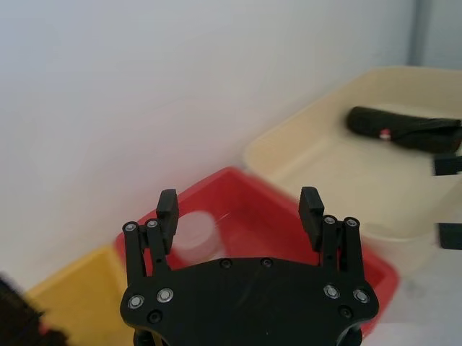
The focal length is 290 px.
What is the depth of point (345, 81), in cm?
57.8
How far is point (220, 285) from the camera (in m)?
0.108
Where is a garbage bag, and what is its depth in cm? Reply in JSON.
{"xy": [405, 129], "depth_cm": 46.4}
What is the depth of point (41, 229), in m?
0.329
